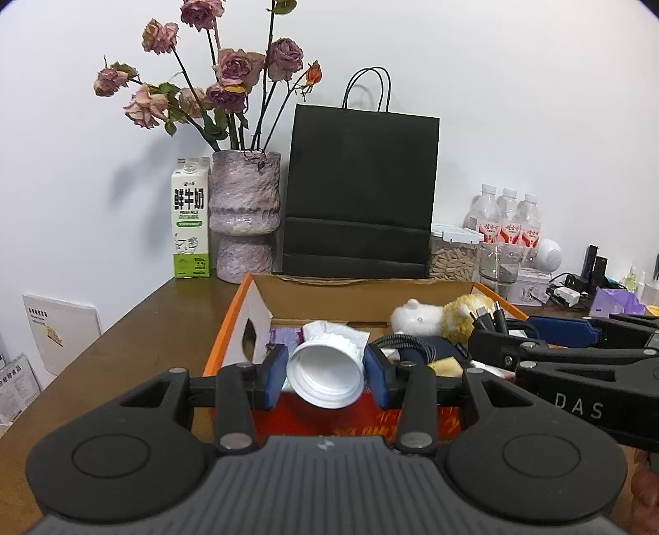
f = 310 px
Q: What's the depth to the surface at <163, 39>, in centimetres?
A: 33.9 centimetres
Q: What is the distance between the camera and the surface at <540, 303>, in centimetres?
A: 54.2 centimetres
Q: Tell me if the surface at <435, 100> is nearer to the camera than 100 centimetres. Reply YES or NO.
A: YES
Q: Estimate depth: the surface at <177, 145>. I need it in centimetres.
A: 59.0 centimetres
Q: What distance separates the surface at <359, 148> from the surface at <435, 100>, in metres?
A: 0.247 metres
